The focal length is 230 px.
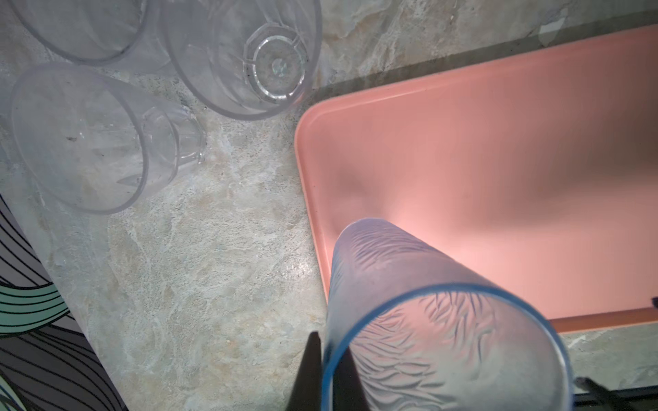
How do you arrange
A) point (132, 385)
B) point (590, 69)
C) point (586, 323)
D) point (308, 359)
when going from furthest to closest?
point (132, 385), point (586, 323), point (590, 69), point (308, 359)

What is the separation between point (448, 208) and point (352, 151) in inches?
4.37

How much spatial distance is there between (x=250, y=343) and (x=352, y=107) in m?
0.289

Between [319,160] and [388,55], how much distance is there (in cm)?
10.1

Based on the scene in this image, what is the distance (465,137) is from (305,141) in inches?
5.78

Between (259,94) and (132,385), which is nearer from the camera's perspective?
(259,94)

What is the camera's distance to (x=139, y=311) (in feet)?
0.950

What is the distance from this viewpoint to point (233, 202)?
241mm

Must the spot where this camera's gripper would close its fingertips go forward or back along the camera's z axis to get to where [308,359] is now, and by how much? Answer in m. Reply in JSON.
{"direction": "back", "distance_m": 0.018}

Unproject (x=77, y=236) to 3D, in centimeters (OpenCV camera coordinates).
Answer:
(-28.1, 2.8, 26.2)

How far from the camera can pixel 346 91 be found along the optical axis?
0.204 metres

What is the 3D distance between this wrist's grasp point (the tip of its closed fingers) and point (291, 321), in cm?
20.8

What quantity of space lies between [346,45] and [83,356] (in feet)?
1.739

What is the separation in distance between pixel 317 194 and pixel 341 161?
1.54 inches

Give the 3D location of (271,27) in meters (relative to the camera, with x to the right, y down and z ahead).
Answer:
(-0.045, -0.142, 0.192)

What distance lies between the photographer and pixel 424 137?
212 mm

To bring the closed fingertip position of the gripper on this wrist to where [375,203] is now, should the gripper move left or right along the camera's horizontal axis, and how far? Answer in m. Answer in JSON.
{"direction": "right", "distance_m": 0.051}

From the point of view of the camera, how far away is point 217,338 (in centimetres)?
29.7

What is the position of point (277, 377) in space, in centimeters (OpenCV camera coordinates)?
(-6.4, 21.4, 31.3)

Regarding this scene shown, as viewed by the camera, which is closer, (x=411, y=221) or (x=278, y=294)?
(x=411, y=221)

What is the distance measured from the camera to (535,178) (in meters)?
0.218

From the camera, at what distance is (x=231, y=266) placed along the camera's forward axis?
26.4cm

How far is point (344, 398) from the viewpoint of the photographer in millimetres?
62

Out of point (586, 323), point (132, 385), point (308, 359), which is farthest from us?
point (132, 385)

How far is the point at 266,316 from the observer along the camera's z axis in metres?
0.282

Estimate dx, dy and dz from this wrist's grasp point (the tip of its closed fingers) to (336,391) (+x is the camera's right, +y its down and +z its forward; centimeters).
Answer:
(0.3, -0.2, -3.0)

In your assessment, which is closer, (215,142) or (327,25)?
(327,25)
